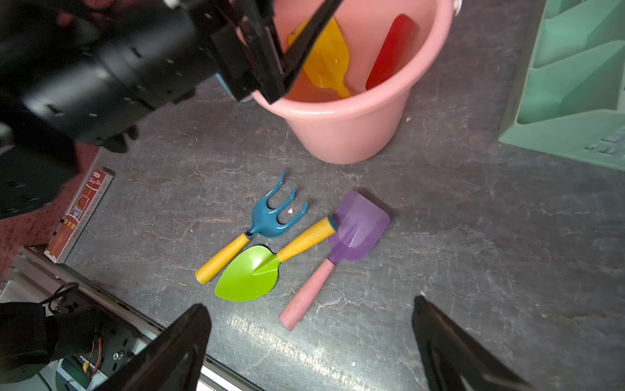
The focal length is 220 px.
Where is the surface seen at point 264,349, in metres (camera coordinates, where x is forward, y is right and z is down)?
(0.319, -0.064, 0.215)

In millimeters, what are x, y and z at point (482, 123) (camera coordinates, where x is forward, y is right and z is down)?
(331, 265, -96)

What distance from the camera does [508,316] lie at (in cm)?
26.2

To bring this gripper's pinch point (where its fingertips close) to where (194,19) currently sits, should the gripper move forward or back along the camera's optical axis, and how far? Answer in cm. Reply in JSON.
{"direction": "forward", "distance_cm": 2.6}

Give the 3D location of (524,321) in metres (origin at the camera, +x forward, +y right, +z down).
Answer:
(0.258, 0.255, 0.143)

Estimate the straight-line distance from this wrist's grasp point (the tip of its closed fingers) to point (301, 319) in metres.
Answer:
0.26

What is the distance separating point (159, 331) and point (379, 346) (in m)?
0.35

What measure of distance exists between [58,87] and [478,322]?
434 mm

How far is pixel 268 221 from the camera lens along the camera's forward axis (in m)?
0.36

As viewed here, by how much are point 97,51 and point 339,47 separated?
28.1 centimetres

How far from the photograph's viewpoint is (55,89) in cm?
12.9

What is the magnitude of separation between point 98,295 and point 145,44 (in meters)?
0.49

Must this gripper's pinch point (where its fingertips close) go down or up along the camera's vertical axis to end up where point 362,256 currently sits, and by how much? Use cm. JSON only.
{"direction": "down", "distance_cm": 3.5}

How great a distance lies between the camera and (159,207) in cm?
44.0

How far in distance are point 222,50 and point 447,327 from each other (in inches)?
6.74

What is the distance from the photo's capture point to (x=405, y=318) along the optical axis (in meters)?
0.29

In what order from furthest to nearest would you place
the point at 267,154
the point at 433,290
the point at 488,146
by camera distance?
the point at 267,154
the point at 488,146
the point at 433,290

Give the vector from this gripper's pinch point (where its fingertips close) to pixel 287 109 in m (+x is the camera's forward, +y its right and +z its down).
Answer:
(0.106, -0.019, -0.120)

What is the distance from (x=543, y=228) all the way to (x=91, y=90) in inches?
18.36

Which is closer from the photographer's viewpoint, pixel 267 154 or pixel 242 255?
pixel 242 255

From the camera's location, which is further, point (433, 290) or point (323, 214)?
point (323, 214)

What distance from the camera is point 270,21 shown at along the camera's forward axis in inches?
4.82

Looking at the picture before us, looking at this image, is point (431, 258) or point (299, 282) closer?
point (431, 258)

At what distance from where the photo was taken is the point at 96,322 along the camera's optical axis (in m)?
0.38

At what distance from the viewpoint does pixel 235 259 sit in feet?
1.17

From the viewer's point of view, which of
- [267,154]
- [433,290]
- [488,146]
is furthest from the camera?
[267,154]

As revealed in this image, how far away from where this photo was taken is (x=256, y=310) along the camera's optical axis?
0.34m
